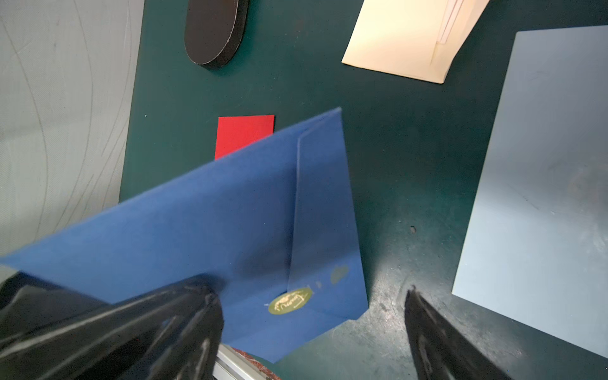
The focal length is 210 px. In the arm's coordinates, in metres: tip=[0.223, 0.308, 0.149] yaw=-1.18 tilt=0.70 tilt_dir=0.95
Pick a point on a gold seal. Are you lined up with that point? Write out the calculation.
Gold seal: pixel (289, 304)
Where the gripper would land, going straight down: (363, 255)
Gap right in the image ≈ -0.030 m
Gap up in the image ≈ -0.016 m
Image right, in the arm's axes = (cos(yaw), sin(yaw)) = (cos(-1.18), sin(-1.18)) = (0.381, -0.925)
Image up, in the arm's axes = (-sin(yaw), cos(yaw)) = (0.925, 0.381)
Move = gap right × image right + gap up × image up = -0.030 × (0.381, -0.925) + (-0.016) × (0.925, 0.381) = (-0.026, 0.022) m
Goal = tip + move = (0.223, 0.308) + (-0.026, 0.022) = (0.197, 0.330) m
Length of the move = √((-0.026)² + 0.022²) = 0.034 m
Lined up (within 0.02 m)? 0.034 ≥ 0.02, so no
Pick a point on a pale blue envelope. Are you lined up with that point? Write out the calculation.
Pale blue envelope: pixel (542, 181)
Where the gripper would land, going straight down: (363, 255)
Gap right in the image ≈ 0.140 m
Gap up in the image ≈ 0.064 m
Image right, in the arm's axes = (cos(yaw), sin(yaw)) = (cos(-1.18), sin(-1.18)) = (0.381, -0.925)
Image up, in the arm's axes = (-sin(yaw), cos(yaw)) = (0.925, 0.381)
Move = gap right × image right + gap up × image up = 0.140 × (0.381, -0.925) + 0.064 × (0.925, 0.381) = (0.113, -0.105) m
Goal = tip + move = (0.223, 0.308) + (0.113, -0.105) = (0.336, 0.203) m
Length of the move = √(0.113² + (-0.105)²) = 0.154 m
Lined up (within 0.02 m)? 0.154 ≥ 0.02, so no
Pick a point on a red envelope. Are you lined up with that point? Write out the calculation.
Red envelope: pixel (244, 135)
Where the gripper would land, going straight down: (363, 255)
Gap right in the image ≈ -0.154 m
Gap up in the image ≈ 0.137 m
Image right, in the arm's axes = (cos(yaw), sin(yaw)) = (cos(-1.18), sin(-1.18)) = (0.381, -0.925)
Image up, in the arm's axes = (-sin(yaw), cos(yaw)) = (0.925, 0.381)
Move = gap right × image right + gap up × image up = -0.154 × (0.381, -0.925) + 0.137 × (0.925, 0.381) = (0.068, 0.195) m
Goal = tip + move = (0.223, 0.308) + (0.068, 0.195) = (0.291, 0.503) m
Length of the move = √(0.068² + 0.195²) = 0.207 m
Lined up (within 0.02 m)? 0.207 ≥ 0.02, so no
